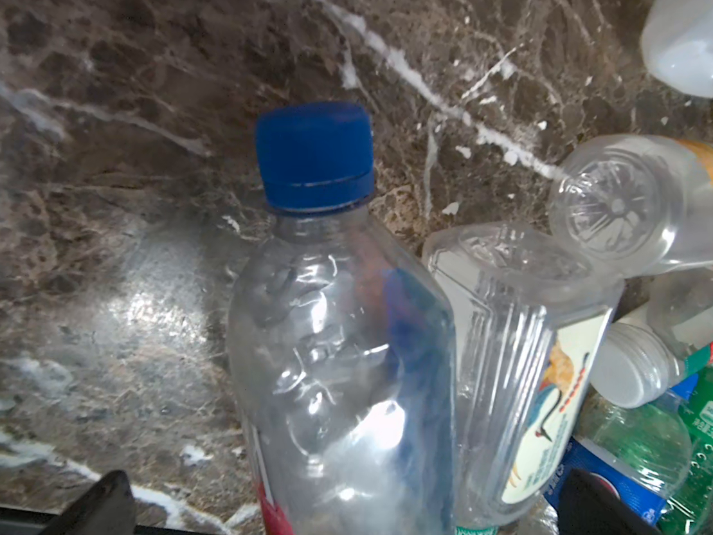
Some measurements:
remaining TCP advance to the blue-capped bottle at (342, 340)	0.9 inches
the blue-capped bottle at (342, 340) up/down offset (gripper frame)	0.9 inches up
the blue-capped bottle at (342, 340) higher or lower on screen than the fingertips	higher
